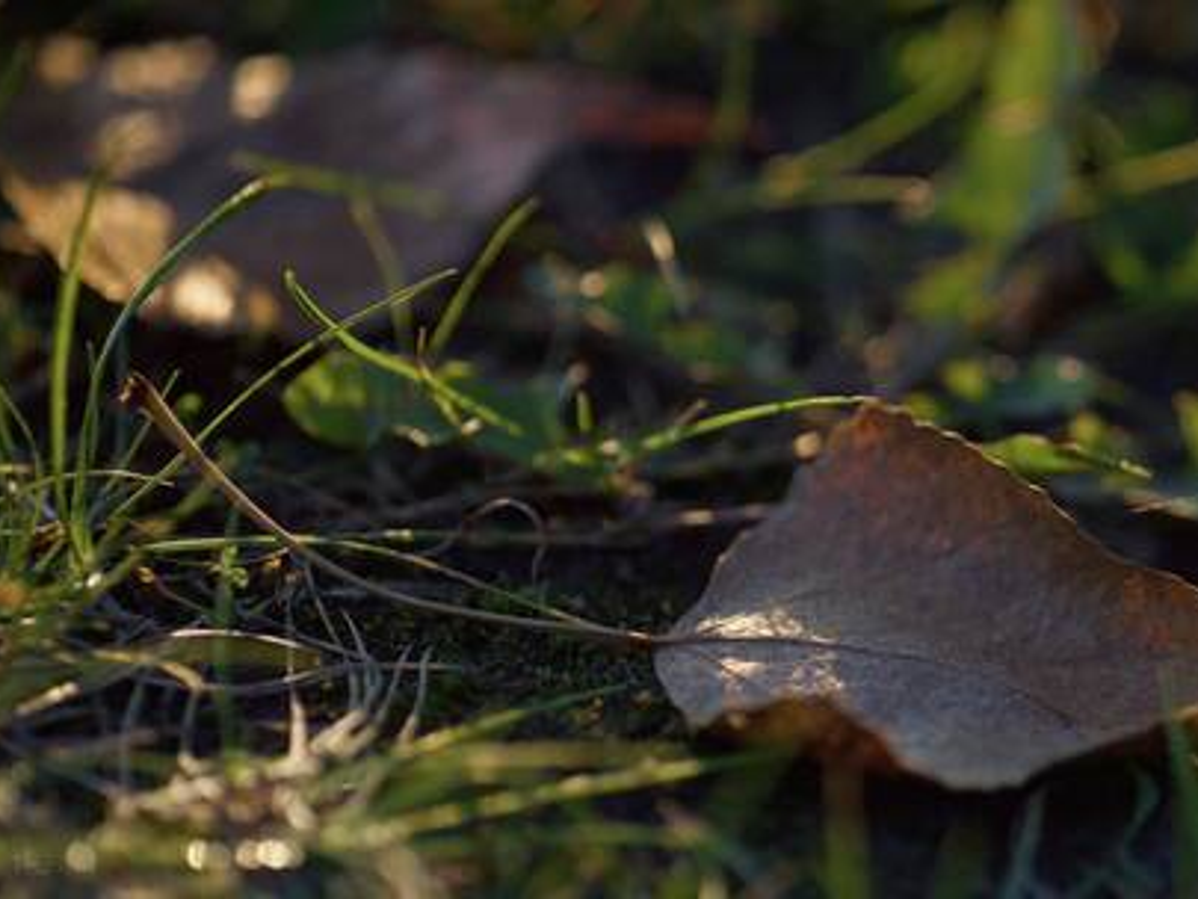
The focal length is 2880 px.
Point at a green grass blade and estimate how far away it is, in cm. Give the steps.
Position in the image: (477, 276)
Endpoints: (427, 356), (525, 202)
Size in the image = sqrt((525 - 427)^2 + (356 - 202)^2) = 183 px
Actual size ≈ 1.7 cm
Depth = focal length * actual size / size in the image = 2880 * 1.7 / 183 = 26.8 cm
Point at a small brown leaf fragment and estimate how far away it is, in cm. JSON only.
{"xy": [995, 625], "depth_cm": 25.6}
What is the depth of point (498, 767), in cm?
23.3
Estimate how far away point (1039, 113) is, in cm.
36.5
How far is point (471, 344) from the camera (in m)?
0.341
